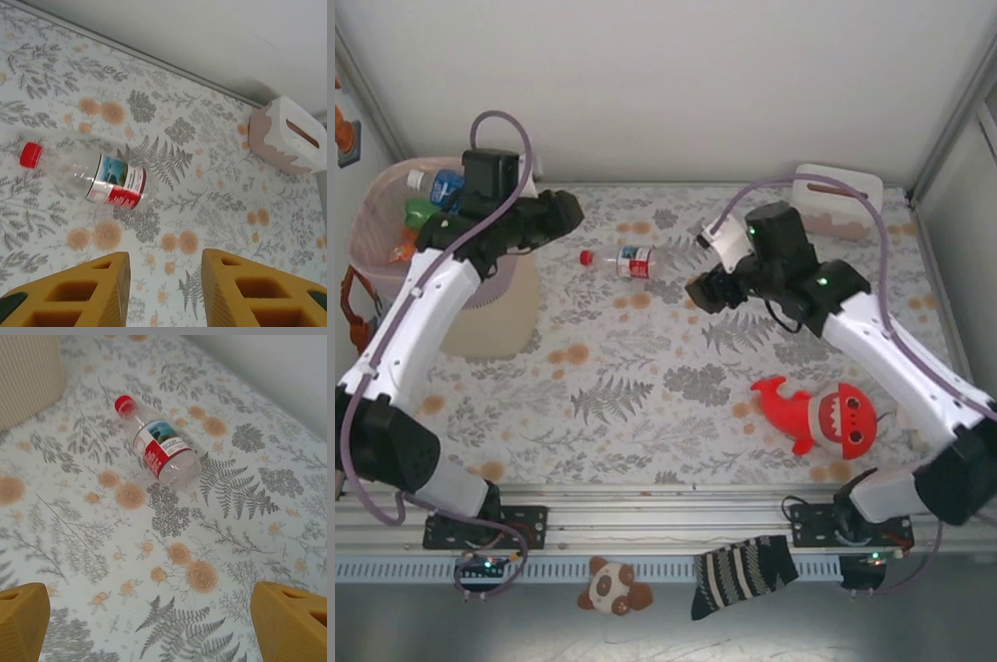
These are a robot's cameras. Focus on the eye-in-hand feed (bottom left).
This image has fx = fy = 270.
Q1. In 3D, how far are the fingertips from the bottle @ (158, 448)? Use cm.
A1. 27.6 cm

